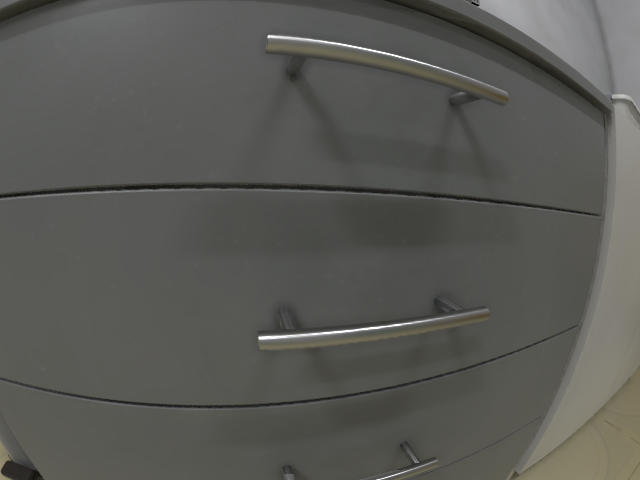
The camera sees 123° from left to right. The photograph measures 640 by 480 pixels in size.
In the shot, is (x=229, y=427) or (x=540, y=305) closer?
(x=229, y=427)

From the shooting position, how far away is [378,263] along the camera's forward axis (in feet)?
0.699

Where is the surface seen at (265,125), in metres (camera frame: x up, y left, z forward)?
(0.072, 0.034, 0.176)

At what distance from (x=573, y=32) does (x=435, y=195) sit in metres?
1.372

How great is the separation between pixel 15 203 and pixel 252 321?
20.4 cm

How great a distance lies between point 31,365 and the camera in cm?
15.5

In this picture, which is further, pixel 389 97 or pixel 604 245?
pixel 604 245

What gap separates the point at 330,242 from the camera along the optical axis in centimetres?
20.1

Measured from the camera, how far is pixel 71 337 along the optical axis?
0.164 meters

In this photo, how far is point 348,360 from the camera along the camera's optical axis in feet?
0.732

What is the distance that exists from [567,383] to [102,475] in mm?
682

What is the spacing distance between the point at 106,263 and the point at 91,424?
0.165 meters

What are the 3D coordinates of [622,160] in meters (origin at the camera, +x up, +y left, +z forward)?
(0.125, -0.477, 0.285)

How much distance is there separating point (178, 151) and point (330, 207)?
0.105 m

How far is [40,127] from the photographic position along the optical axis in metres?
0.133

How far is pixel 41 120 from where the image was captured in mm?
132

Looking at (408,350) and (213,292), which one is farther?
(408,350)

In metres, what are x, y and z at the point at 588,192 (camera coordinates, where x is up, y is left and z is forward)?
(0.063, -0.354, 0.278)

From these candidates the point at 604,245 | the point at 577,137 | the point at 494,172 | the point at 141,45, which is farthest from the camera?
the point at 604,245

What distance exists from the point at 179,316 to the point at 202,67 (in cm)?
16.5

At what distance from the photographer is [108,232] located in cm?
16.2

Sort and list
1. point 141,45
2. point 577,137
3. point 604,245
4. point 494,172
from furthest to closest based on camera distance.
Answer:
point 604,245
point 577,137
point 494,172
point 141,45

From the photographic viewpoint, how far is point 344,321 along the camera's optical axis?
0.706 ft
